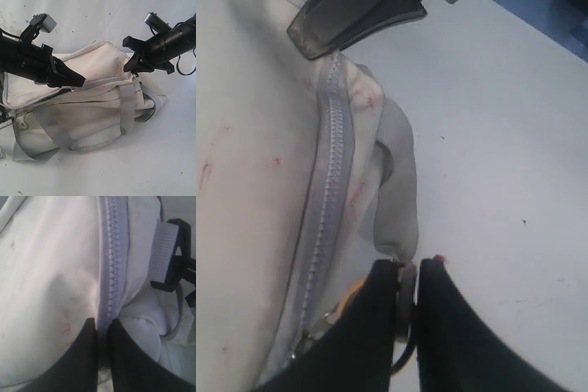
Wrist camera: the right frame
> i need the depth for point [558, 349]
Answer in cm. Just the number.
36.1
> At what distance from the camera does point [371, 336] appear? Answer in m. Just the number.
0.078
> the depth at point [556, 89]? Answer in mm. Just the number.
572
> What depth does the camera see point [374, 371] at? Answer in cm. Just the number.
6.5
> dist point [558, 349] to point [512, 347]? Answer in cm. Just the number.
4.8
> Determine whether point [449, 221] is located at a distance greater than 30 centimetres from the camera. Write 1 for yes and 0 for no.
1
